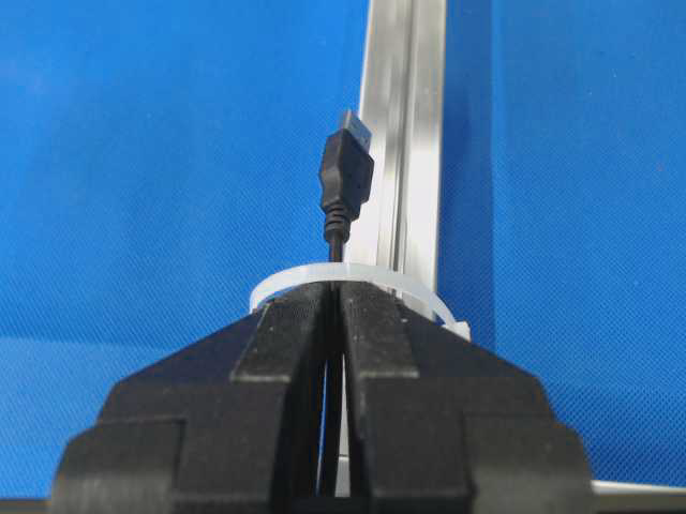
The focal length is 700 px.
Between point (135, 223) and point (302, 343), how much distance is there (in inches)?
6.91

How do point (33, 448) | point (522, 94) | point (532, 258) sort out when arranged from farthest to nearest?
point (522, 94) → point (532, 258) → point (33, 448)

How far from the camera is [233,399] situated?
7.8cm

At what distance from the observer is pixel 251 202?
0.864ft

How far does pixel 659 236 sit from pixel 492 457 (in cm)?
21.2

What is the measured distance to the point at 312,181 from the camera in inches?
10.52

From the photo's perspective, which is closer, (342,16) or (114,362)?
(114,362)

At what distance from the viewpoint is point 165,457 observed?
2.70 inches

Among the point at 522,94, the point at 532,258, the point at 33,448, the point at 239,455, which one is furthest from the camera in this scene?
the point at 522,94

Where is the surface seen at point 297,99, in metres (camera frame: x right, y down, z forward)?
(-0.017, -0.069, 0.286)

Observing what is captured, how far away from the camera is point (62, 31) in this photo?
30.6 centimetres

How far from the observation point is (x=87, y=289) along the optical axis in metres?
0.25

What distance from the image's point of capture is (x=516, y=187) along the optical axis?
264 mm

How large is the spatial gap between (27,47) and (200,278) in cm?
14.2

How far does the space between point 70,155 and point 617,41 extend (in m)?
0.23

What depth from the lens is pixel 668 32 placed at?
0.976 ft

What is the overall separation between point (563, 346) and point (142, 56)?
0.684ft

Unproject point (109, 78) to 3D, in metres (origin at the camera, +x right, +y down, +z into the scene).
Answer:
(-0.096, -0.079, 0.293)

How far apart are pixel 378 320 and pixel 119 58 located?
0.764ft

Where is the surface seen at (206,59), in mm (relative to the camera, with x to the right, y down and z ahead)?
(-56, -89, 297)

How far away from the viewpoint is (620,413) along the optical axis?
223mm

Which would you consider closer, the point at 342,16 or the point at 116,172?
the point at 116,172

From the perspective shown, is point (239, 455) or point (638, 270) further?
point (638, 270)
